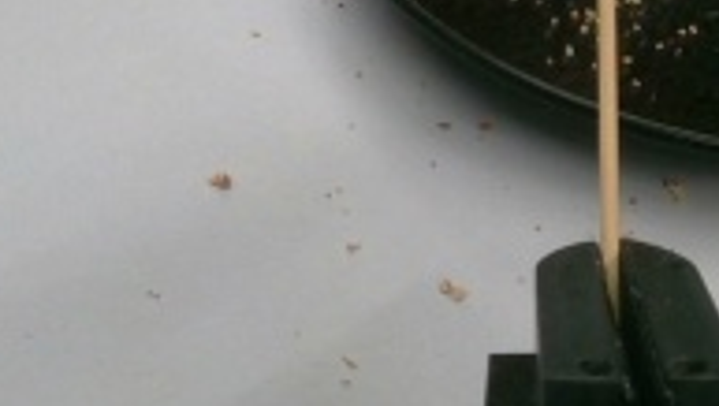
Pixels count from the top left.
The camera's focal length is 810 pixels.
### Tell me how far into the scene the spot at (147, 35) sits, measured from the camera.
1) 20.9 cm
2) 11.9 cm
1

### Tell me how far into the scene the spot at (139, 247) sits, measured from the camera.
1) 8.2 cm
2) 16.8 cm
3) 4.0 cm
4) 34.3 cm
2

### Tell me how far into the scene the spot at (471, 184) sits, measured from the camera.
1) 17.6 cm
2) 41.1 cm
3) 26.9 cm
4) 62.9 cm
1

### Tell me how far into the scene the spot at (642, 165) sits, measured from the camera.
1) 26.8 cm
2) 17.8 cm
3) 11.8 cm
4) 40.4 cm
2

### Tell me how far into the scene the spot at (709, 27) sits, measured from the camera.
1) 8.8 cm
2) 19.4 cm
2

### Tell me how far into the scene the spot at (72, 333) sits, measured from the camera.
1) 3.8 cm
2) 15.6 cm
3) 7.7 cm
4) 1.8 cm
2

